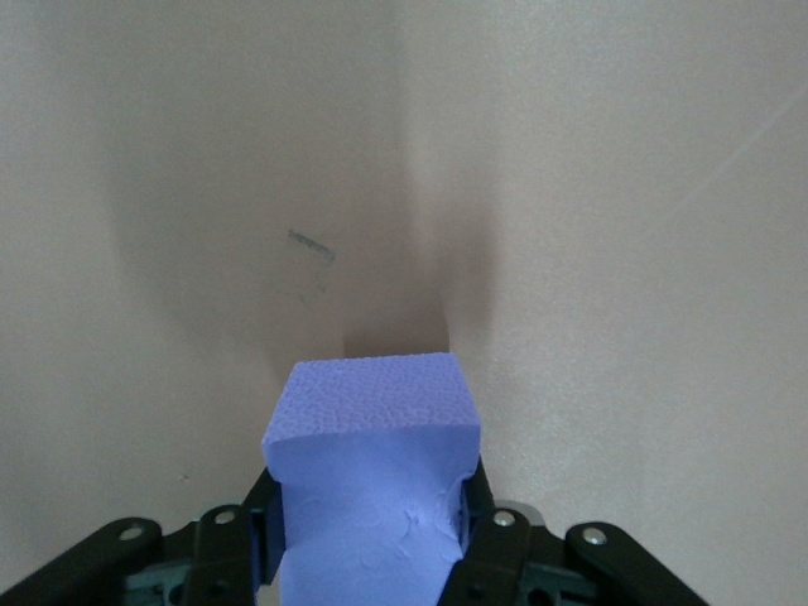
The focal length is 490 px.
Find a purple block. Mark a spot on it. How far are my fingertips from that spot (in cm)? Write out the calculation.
Where the fingertips would meet: at (377, 493), depth ≈ 16.4 cm
Purple block: at (371, 441), depth ≈ 13.0 cm
Forward = object depth - fingertip depth = 13.0 - 16.4 = -3.4 cm
Right of the fingertips ≈ 0.1 cm
Down from the fingertips ≈ -2.7 cm
Total distance = √(forward² + right² + down²) = √((-3.4)² + 0.1² + (-2.7)²) = 4.3 cm
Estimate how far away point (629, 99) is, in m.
0.168
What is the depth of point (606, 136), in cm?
17.2
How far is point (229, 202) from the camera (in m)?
0.186
